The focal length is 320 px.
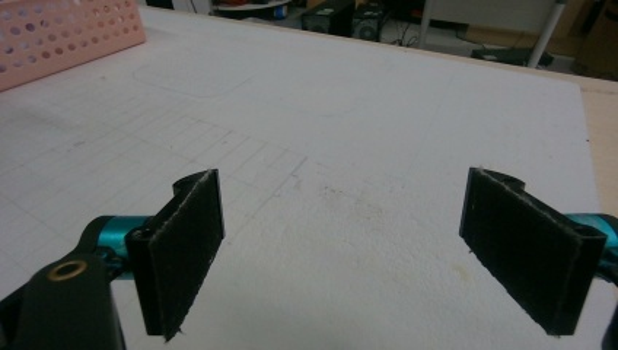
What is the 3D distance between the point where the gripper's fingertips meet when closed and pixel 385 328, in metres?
0.083

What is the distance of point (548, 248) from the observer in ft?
0.217

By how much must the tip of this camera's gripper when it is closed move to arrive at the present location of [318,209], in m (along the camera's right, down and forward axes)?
(-0.002, 0.016, 0.098)

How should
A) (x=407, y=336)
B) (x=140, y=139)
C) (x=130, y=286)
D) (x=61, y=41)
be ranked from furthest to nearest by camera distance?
(x=61, y=41) → (x=140, y=139) → (x=130, y=286) → (x=407, y=336)

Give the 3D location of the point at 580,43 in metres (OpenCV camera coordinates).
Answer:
(1.601, -0.774, 1.853)

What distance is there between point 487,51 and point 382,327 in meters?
2.309

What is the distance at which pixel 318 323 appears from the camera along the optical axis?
0.504ft

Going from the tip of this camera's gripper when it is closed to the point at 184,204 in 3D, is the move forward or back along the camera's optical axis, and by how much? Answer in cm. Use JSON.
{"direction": "back", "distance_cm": 3.7}

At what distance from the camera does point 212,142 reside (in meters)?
0.270

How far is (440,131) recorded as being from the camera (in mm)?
277

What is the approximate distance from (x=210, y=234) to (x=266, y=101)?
0.251 metres

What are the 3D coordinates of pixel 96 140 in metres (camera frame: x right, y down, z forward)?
(-0.185, -0.030, 0.274)

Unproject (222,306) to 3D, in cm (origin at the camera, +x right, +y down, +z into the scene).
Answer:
(-4.4, 6.7, 16.1)

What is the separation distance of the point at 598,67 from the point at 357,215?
7.376ft

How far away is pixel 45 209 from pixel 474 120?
349mm

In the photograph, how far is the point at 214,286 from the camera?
0.169m

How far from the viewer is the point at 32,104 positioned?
1.070 ft

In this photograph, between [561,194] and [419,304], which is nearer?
[419,304]

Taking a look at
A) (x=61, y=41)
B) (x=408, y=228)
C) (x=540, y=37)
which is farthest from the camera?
(x=540, y=37)

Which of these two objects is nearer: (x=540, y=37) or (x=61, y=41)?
(x=61, y=41)

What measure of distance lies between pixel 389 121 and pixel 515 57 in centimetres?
208.2

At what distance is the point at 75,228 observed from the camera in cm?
20.1

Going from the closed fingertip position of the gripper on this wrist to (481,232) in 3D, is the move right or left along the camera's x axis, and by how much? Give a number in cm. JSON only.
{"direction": "right", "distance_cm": 4.0}

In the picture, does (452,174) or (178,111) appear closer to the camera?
(452,174)

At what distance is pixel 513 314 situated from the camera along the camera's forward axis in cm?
15.5

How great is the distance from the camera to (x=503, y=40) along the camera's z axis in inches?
80.33

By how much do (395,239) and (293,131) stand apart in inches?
5.31
